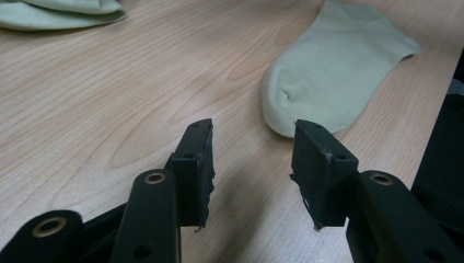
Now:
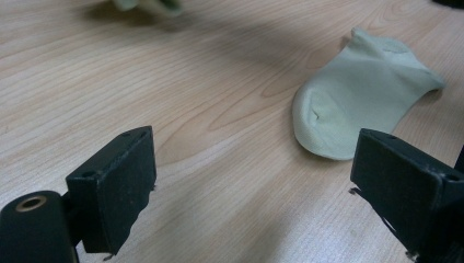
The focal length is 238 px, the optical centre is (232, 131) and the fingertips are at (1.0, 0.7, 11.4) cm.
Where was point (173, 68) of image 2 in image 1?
[129, 58]
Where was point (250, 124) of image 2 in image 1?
[216, 111]
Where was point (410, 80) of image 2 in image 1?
[385, 47]
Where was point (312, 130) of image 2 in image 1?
[281, 112]
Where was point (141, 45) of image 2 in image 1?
[92, 36]
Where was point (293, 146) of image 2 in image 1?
[264, 129]
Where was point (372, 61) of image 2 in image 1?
[344, 31]
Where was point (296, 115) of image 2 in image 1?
[264, 97]
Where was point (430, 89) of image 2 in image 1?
[405, 55]
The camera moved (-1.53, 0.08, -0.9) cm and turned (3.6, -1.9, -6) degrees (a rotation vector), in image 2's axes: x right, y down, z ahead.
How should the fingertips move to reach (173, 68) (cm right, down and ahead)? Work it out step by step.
Same point in image 1: (129, 58)
Lens distortion: small
Without the rotation = (129, 58) rotated by (-3.6, 1.9, 6) degrees = (147, 65)
Shift in x = 147 - 173 = -26 px
Pixels from centre = 147 - 232 = -85 px
Depth = (focal length × move right - pixels from centre × move ahead) / shift = (238 × (-1.53) - (-85) × (-0.9)) / (-26) = (-364.14 - 76.5) / (-26) = -440.64 / (-26) = 16.9 cm
Right of the camera = (x - centre x) × depth / focal length = (173 - 232) × 16.9 / 238 = -4.2 cm
Down from the camera = (y - centre y) × depth / focal length = (68 - 131) × 16.9 / 238 = -4.5 cm
From the fingertips = (right, down, depth) - fingertips = (-4.2, -4.5, 16.9) - (1.0, 0.7, 11.4) = (-5.2, -5.2, 5.5) cm
Between the fingers? no
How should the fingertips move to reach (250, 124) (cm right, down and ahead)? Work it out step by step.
Same point in image 1: (216, 111)
Lens distortion: small
Without the rotation = (216, 111) rotated by (-3.6, 1.9, 6) degrees = (225, 125)
Shift in x = 225 - 250 = -25 px
Pixels from centre = 225 - 232 = -7 px
Depth = (focal length × move right - pixels from centre × move ahead) / shift = (238 × (-1.53) - (-7) × (-0.9)) / (-25) = (-364.14 - 6.3) / (-25) = -370.44 / (-25) = 14.8 cm
Right of the camera = (x - centre x) × depth / focal length = (250 - 232) × 14.8 / 238 = 1.1 cm
Down from the camera = (y - centre y) × depth / focal length = (124 - 131) × 14.8 / 238 = -0.4 cm
From the fingertips = (right, down, depth) - fingertips = (1.1, -0.4, 14.8) - (1.0, 0.7, 11.4) = (0.1, -1.1, 3.4) cm
Between the fingers? no
